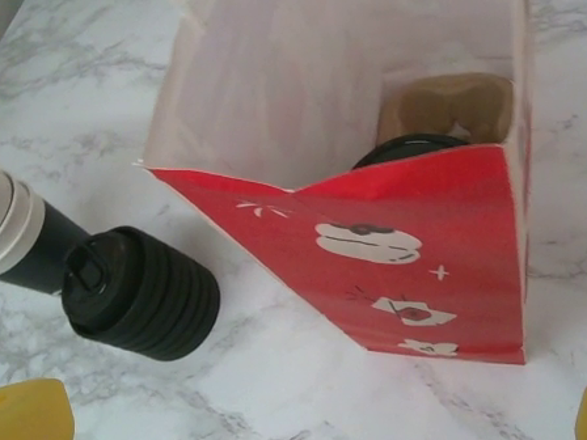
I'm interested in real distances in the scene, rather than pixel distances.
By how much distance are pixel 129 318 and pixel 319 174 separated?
0.178 metres

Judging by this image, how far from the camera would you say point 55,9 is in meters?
0.824

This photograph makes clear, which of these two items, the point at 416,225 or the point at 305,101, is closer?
the point at 416,225

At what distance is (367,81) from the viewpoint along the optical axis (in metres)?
0.380

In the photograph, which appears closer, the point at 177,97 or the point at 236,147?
the point at 177,97

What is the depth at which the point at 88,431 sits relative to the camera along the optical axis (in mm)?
444

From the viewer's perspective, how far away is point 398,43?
0.377 meters

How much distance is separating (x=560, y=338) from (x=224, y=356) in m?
0.250

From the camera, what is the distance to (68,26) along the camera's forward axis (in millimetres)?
783

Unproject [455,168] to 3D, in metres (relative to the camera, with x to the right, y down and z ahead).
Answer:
(0.039, -0.013, 0.124)

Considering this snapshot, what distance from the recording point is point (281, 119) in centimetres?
25.5

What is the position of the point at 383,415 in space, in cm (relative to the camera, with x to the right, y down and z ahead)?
(6.1, 13.4, 35.1)

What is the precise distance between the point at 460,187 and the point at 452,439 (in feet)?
0.830

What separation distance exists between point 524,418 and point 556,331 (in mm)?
59

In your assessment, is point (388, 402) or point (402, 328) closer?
point (402, 328)

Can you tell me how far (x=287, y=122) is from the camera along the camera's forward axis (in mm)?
263

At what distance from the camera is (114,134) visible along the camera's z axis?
0.615 meters
